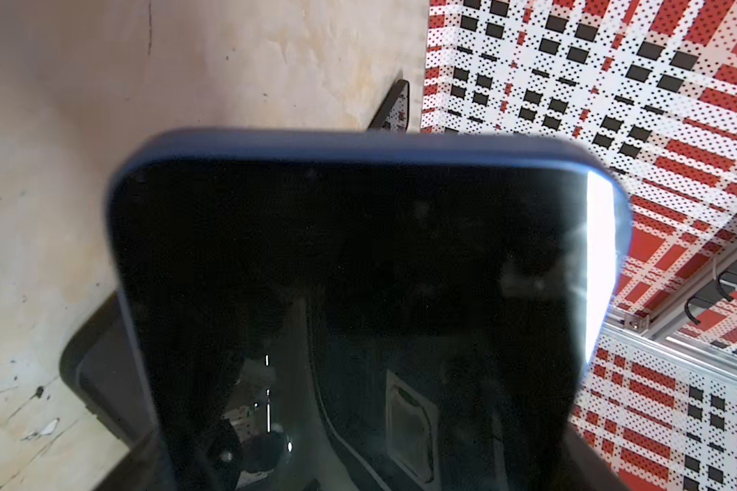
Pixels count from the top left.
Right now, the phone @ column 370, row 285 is 4.6 cm from the gripper tips.
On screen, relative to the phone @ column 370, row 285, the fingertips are lower.
